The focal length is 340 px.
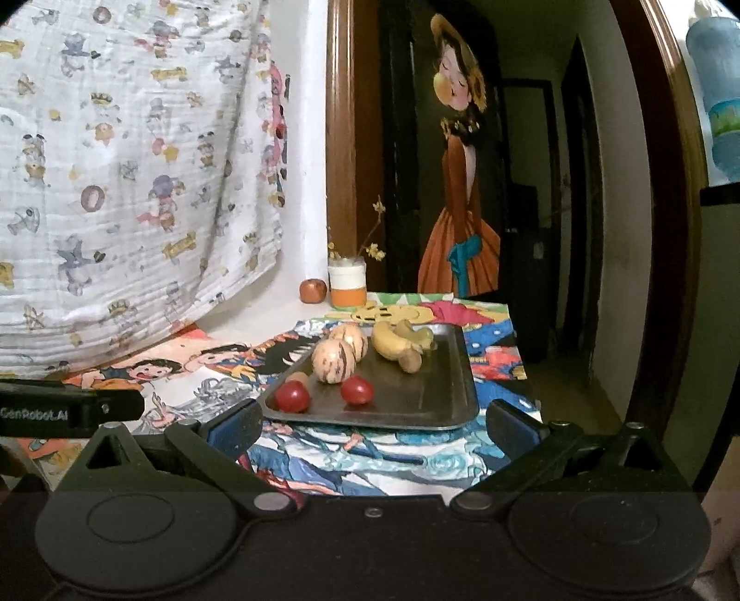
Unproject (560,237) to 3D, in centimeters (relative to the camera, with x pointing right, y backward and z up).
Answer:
(137.2, -223.6, 60.2)

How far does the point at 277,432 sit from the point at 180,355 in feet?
0.910

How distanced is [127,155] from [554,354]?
8.141ft

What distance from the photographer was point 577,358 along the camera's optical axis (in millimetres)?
2074

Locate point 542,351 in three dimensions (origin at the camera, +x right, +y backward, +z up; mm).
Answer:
(1127, -2114, -215)

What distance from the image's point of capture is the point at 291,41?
0.666 m

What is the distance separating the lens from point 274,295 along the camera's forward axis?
2.503 feet

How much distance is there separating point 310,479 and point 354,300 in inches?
21.64

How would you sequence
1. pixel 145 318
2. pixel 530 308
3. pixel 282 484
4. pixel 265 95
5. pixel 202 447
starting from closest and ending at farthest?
1. pixel 202 447
2. pixel 282 484
3. pixel 145 318
4. pixel 265 95
5. pixel 530 308

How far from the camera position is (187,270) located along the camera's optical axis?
1.576 ft

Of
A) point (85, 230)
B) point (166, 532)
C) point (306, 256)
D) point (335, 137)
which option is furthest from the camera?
point (306, 256)

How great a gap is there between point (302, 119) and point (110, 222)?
2.008 feet

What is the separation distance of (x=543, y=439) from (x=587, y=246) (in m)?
2.558

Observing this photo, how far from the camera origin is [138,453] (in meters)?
0.061

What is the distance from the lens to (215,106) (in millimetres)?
463

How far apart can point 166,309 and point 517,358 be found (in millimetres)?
500

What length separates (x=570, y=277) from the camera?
2.245 meters

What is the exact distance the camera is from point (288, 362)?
44.1 cm

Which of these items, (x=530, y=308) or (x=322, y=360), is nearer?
(x=322, y=360)

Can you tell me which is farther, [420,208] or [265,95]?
[420,208]

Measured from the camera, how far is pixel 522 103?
6.911ft

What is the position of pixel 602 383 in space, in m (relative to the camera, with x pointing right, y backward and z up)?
(1.099, -1.379, -0.308)
